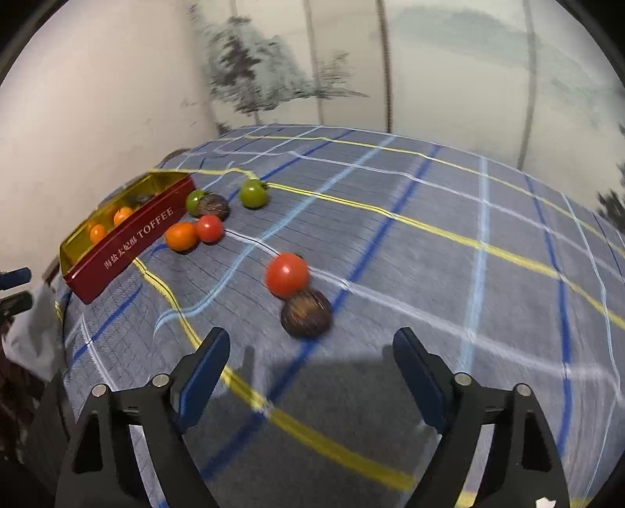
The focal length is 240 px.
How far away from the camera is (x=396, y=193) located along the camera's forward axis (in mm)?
280

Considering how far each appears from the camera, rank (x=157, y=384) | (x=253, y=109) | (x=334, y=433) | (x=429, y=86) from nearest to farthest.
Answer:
(x=157, y=384) < (x=334, y=433) < (x=429, y=86) < (x=253, y=109)

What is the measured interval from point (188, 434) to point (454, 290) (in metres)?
0.222

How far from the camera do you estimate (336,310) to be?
172 mm

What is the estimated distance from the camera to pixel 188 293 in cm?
20.0

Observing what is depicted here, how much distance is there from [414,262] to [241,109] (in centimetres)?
165.4

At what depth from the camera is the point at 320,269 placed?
8.00 inches

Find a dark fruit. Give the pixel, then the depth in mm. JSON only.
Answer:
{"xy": [306, 313], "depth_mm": 152}

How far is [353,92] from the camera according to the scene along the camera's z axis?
0.793 meters

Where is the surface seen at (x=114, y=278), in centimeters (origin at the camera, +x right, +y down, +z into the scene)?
(-25.1, 1.4, 23.2)

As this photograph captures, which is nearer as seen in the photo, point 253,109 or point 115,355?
point 115,355

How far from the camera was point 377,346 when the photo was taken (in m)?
0.149

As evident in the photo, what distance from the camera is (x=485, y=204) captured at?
251 millimetres

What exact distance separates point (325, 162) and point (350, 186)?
100 mm

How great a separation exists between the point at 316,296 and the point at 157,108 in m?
1.919

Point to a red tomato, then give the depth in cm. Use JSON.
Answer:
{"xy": [287, 274], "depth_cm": 17.5}

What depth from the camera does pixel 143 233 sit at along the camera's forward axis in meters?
0.258

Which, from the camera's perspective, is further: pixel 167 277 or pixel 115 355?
pixel 167 277

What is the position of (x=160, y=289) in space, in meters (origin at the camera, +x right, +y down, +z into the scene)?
(-0.145, 0.021, 0.198)
